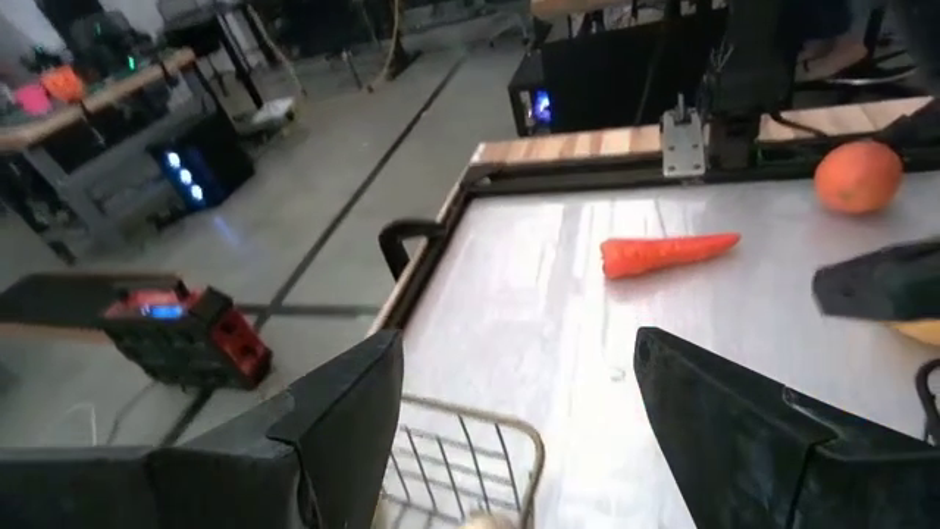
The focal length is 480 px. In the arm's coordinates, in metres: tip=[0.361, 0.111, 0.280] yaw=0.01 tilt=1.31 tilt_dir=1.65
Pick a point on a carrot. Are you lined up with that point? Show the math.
Carrot: pixel (635, 256)
Where the gripper would land if it went straight down: below the image
Offset right in the image ≈ 0.103 m
Offset up in the image ≈ 0.341 m
Image right, in the arm's axes = (cos(yaw), sin(yaw)) = (cos(0.01), sin(0.01)) = (1.000, 0.010)
Image up, in the arm's axes = (-sin(yaw), cos(yaw)) = (-0.010, 1.000)
Move = offset right * image right + offset up * image up = 0.103 * (1.000, 0.010) + 0.341 * (-0.010, 1.000) = (0.100, 0.342) m
Target = tip + move = (0.361, 0.111) + (0.100, 0.342) = (0.461, 0.453) m
Length of the move = sqrt(0.100^2 + 0.342^2) = 0.356 m
Lined up (within 0.02 m)? 0.356 >= 0.02, so no
